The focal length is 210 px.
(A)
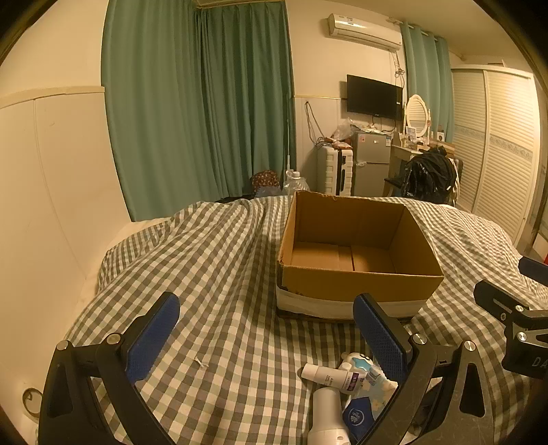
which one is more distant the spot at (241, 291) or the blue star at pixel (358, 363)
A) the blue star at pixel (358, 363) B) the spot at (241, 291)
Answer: B
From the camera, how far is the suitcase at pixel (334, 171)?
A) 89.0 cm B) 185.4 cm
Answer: B
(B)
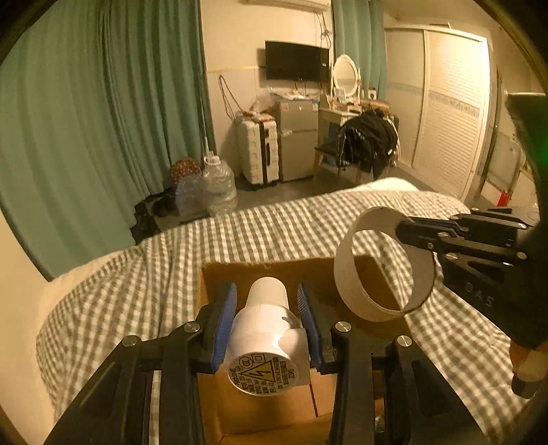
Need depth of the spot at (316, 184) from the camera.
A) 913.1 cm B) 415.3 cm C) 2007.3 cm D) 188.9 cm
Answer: D
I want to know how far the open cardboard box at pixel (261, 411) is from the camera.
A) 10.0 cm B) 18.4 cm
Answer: B
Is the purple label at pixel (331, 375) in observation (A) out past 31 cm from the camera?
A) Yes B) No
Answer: B
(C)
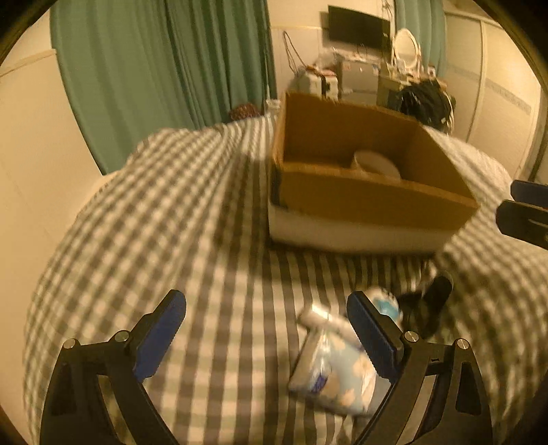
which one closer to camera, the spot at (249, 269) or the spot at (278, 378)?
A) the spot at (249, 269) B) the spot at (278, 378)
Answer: B
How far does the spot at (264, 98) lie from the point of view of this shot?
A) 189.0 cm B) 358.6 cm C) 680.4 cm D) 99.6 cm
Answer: A
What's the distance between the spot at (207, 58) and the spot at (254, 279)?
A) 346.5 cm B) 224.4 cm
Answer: B
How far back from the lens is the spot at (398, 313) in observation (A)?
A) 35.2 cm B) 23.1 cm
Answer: B
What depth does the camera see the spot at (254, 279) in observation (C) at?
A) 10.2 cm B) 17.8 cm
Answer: B
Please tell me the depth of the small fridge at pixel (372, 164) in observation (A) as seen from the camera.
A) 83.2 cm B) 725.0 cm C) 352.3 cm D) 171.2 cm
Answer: D
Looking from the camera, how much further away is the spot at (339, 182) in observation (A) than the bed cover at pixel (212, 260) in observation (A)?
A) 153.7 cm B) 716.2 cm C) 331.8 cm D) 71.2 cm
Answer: A
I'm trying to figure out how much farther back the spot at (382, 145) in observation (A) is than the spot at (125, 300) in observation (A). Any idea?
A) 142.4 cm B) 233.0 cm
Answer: A
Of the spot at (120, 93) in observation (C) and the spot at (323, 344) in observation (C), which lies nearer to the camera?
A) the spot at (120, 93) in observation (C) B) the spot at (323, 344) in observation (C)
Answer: B
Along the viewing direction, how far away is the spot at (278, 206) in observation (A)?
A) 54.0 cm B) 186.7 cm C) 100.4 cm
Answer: A
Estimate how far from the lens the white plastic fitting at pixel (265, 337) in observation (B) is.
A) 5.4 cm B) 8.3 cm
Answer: B
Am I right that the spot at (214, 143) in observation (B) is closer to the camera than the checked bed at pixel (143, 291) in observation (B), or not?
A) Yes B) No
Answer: B
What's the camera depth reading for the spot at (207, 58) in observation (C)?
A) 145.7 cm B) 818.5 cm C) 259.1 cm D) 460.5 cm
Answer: A
